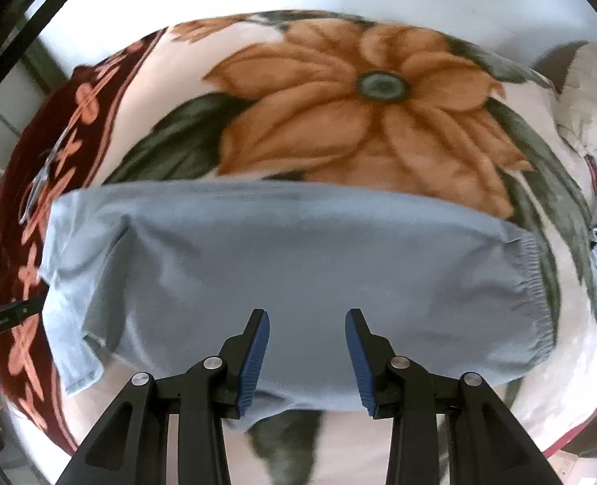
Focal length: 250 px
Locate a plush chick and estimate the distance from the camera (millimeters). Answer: No plush chick in view, so I can't say.
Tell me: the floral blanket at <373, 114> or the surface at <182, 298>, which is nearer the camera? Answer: That would be the surface at <182, 298>.
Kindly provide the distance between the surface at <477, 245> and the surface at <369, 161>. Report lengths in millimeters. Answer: The distance is about 136 mm.
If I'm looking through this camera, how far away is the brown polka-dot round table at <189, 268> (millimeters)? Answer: The camera can't see the brown polka-dot round table from here.
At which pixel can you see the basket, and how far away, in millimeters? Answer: This photo doesn't show any basket.
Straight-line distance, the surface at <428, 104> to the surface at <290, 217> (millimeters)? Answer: Just about 264 mm.
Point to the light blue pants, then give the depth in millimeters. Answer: <300, 264>, 195 mm
